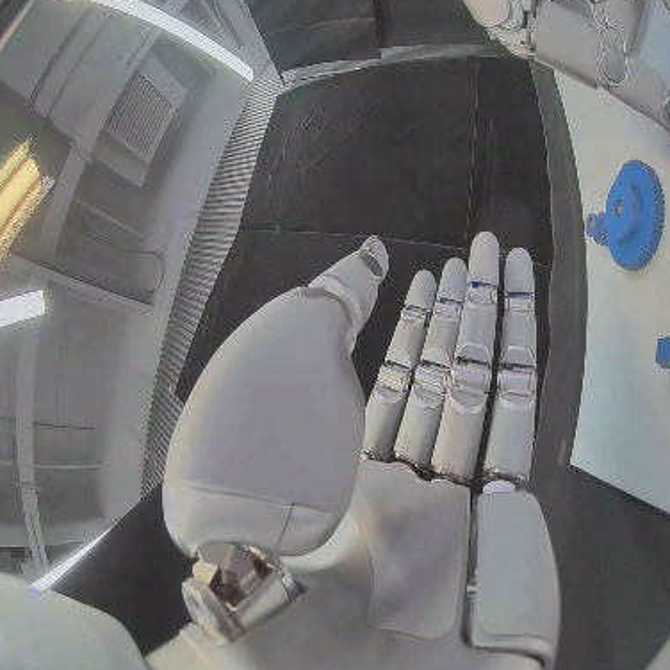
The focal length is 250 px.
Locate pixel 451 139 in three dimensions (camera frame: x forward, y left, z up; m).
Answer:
(0.673, -0.403, 0.539)

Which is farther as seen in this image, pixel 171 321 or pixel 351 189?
pixel 171 321

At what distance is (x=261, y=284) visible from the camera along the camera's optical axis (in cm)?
94.3

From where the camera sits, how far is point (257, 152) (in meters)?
1.128

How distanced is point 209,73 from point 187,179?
3.686ft

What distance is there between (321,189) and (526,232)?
73.2 cm

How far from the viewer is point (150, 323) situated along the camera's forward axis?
4.439 ft

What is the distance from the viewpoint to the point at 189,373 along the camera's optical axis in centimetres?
103.4

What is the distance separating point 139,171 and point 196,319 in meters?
1.287

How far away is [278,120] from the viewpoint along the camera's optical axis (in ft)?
3.586

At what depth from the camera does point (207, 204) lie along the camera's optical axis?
127.8 cm

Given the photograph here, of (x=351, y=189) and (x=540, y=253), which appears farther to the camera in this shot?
(x=351, y=189)

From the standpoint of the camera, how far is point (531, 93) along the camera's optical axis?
54.0cm

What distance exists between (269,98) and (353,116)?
0.714 meters

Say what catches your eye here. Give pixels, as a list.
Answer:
- blue gear (631, 214)

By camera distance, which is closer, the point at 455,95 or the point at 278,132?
the point at 455,95

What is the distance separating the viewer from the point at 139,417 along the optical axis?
129.5 cm

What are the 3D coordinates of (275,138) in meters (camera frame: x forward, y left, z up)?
(1.075, 0.316, 0.814)
